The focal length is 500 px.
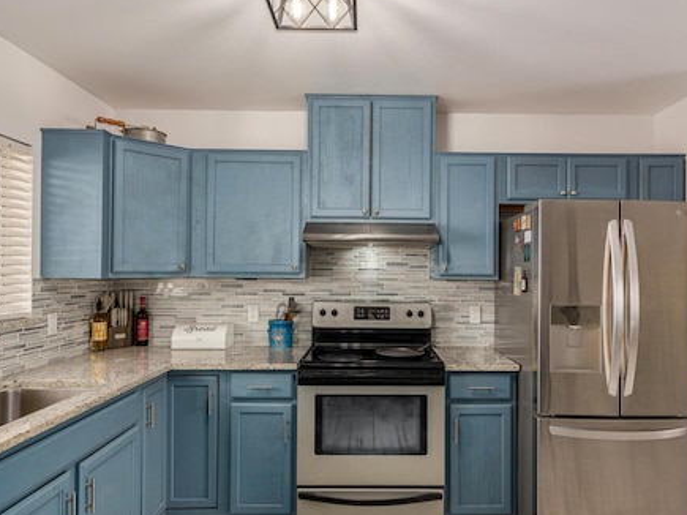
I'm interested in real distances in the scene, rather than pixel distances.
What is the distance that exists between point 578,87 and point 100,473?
305 centimetres

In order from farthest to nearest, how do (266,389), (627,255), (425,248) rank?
(425,248) → (266,389) → (627,255)

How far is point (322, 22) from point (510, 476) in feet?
7.99

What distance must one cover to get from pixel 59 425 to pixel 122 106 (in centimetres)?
229

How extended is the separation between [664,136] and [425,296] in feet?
6.16

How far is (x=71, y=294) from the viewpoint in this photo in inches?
115

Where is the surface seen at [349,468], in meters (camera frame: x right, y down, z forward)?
(0.04, 1.08, 2.53)

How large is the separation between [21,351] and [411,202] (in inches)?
85.5

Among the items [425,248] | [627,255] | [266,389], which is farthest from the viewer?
[425,248]

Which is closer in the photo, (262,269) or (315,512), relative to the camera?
(315,512)

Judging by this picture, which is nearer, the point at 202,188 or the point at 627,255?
the point at 627,255

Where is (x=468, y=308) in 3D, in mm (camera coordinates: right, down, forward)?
(831, 341, 3239)

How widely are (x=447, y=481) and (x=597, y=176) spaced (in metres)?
2.01

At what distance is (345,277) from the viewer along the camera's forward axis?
327cm

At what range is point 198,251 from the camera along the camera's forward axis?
10.1 ft

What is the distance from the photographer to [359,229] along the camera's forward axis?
282 centimetres

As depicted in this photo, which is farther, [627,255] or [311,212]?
[311,212]

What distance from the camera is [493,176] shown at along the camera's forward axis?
2989 mm

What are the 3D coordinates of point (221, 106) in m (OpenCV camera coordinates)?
(-0.79, -0.99, 3.33)

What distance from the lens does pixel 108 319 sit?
123 inches

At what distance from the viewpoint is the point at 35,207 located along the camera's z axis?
2656 mm

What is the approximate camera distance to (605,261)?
2.28 meters

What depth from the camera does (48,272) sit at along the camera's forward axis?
2.67 metres
